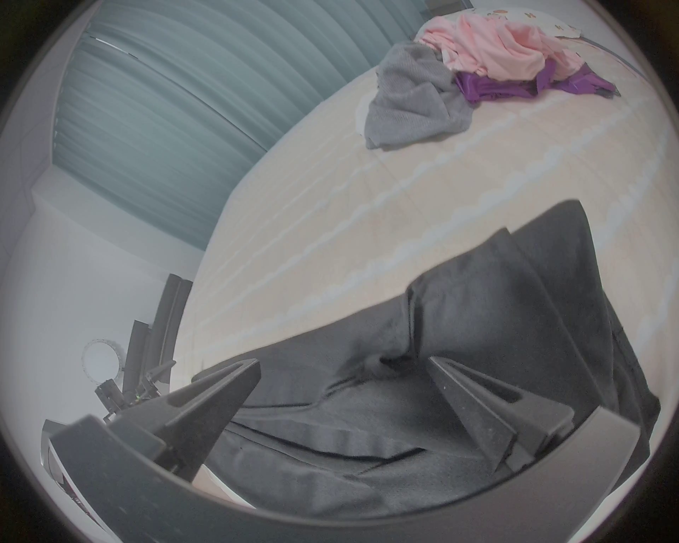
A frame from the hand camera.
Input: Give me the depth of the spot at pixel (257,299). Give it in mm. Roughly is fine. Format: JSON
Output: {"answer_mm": 273}
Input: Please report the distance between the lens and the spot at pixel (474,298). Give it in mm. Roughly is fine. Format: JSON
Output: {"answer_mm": 100}
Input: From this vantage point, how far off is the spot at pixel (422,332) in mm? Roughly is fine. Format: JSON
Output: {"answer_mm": 112}
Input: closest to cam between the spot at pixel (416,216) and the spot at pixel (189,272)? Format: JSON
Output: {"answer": "spot at pixel (416,216)"}
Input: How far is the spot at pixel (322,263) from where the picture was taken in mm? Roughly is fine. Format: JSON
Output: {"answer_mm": 210}
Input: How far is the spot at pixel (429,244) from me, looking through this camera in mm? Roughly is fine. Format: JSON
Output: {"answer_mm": 139}
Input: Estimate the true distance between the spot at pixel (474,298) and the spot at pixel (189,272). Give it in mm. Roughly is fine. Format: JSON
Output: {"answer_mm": 2623}
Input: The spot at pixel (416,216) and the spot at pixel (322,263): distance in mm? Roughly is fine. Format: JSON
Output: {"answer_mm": 113}
